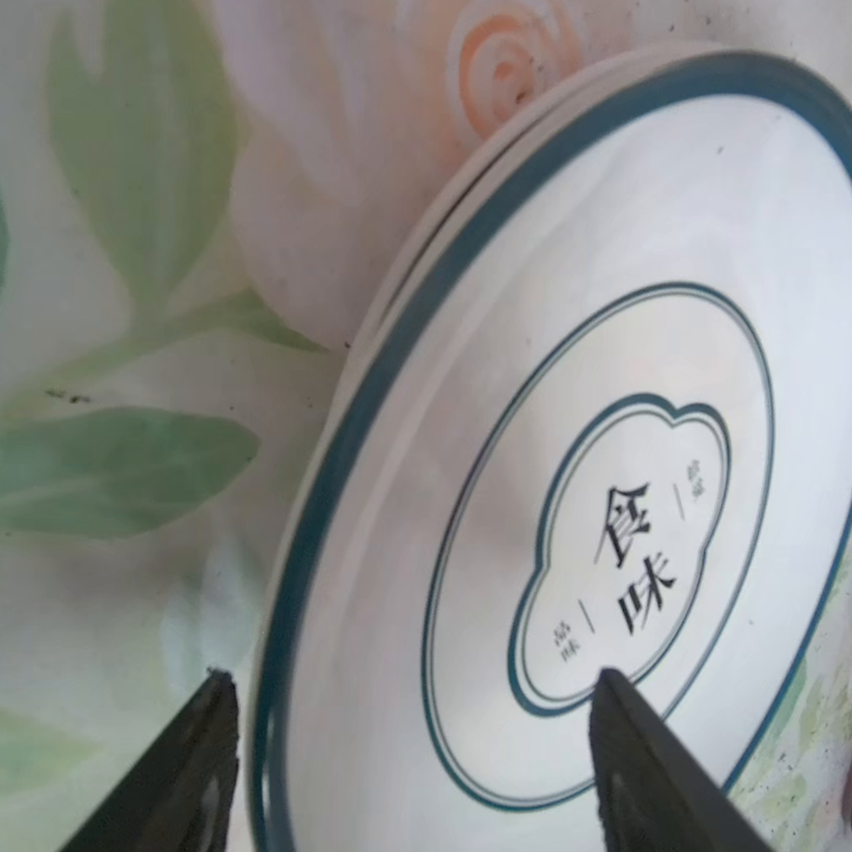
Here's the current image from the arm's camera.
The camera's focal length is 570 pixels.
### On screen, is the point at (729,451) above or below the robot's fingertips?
above

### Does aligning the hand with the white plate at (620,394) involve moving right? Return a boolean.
true

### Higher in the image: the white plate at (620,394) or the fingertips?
the white plate at (620,394)

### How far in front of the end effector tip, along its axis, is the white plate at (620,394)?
5.3 cm

